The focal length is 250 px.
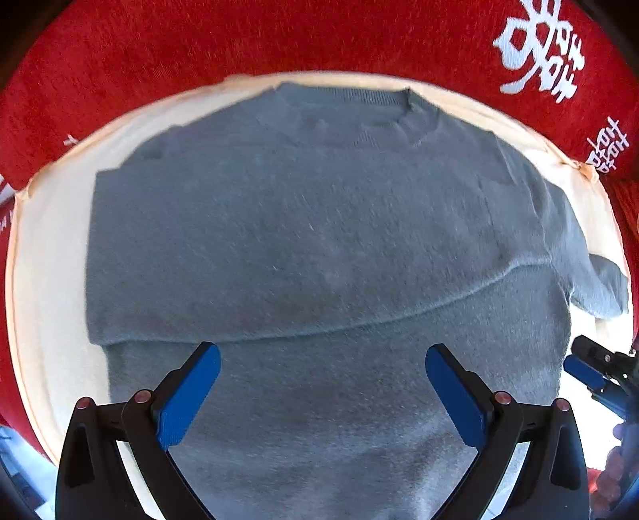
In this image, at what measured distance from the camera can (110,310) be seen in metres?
0.135

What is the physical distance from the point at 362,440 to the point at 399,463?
3.8 centimetres

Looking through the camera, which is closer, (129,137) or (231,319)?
(231,319)

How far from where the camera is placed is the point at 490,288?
15.0cm

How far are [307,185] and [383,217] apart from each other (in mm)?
56

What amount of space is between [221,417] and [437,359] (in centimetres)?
12.4

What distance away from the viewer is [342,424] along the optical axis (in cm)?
12.5

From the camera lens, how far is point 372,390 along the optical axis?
0.430 feet

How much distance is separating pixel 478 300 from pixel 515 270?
54 millimetres

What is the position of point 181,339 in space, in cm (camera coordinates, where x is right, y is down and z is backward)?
(-8.5, 4.2, -13.0)

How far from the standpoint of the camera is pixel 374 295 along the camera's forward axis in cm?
14.2

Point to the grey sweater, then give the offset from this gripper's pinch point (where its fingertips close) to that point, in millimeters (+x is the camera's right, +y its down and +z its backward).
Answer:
(320, 224), offset (0, -64, -23)

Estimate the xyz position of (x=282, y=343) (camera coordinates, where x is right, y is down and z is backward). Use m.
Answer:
(-0.021, 0.041, -0.134)

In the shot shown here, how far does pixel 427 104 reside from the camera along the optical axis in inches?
7.29

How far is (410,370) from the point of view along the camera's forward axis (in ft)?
0.441

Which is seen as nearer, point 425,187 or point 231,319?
point 231,319

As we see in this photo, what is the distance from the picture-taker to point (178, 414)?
2.46 inches
